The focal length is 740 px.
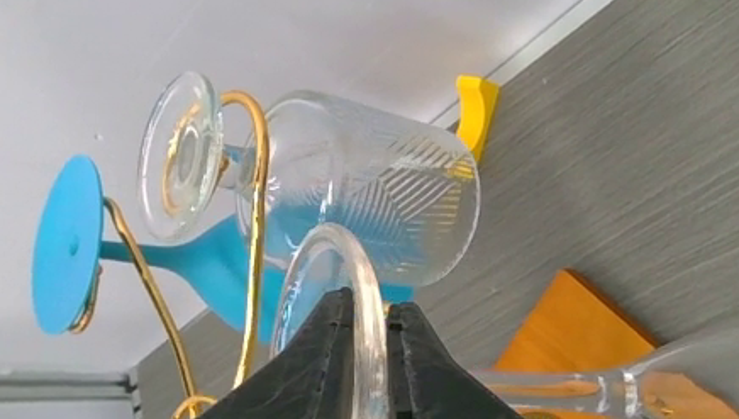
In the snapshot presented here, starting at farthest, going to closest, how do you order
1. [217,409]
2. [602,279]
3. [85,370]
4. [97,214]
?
[85,370]
[602,279]
[97,214]
[217,409]

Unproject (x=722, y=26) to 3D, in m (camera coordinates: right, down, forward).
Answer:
(0.226, -0.117, 0.465)

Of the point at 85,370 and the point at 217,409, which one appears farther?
the point at 85,370

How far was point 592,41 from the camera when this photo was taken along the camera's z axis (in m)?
0.535

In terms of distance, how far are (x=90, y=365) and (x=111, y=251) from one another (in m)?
0.713

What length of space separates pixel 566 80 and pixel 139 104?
31.7 cm

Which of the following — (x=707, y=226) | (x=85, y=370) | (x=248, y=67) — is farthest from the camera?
(x=85, y=370)

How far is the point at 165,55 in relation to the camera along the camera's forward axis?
510mm

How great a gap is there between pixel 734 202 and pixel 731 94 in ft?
0.227

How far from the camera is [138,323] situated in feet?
2.843

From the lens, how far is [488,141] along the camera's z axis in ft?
1.934

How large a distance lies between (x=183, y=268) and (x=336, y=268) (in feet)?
0.636

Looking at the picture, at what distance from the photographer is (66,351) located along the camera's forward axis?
0.886 meters

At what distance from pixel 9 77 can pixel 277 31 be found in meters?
0.181

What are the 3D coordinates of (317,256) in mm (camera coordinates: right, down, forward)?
(-12, 11, 173)

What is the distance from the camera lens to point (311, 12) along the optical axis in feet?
1.675

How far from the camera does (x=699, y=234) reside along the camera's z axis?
1.488 feet

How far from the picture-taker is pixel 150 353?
0.944m

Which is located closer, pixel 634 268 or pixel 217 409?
pixel 217 409

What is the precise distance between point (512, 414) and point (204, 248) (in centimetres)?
27.0

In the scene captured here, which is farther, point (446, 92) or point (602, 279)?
point (446, 92)

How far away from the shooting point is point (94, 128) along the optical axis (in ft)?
1.824

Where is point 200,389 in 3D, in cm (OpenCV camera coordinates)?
(-19.3, 20.6, 83.7)
